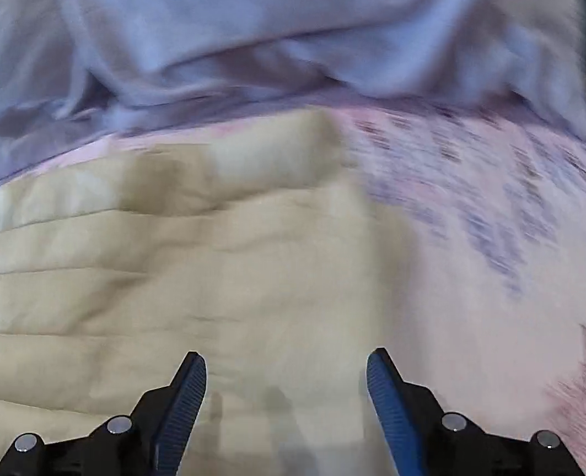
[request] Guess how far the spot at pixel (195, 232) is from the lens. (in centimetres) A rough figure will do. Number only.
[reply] 21
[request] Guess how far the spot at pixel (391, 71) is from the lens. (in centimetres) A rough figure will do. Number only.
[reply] 29
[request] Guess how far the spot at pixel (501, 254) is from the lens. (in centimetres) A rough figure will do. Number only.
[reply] 20
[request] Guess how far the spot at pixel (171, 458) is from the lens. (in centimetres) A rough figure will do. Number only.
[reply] 7
